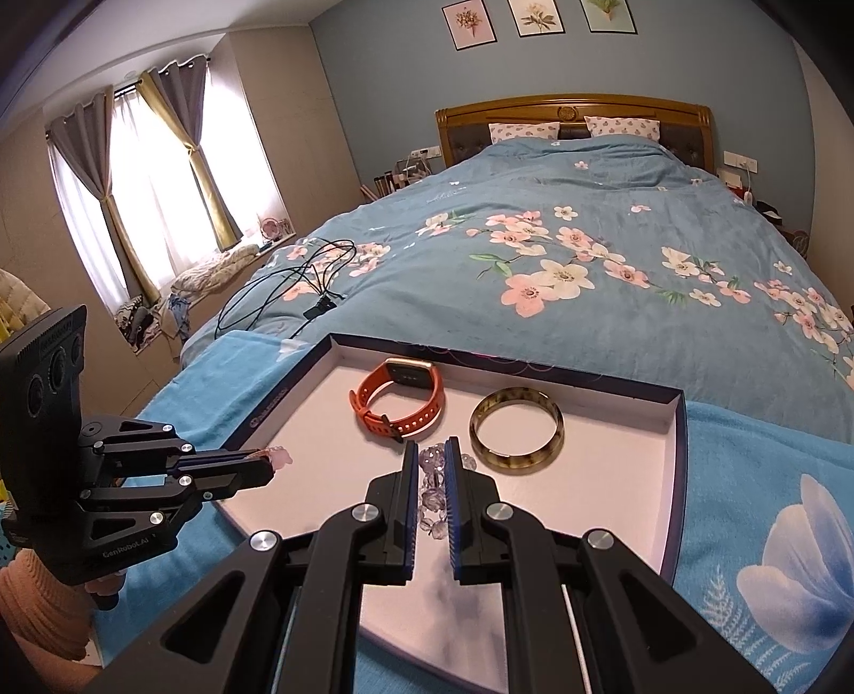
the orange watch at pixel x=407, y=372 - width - 0.066 metres
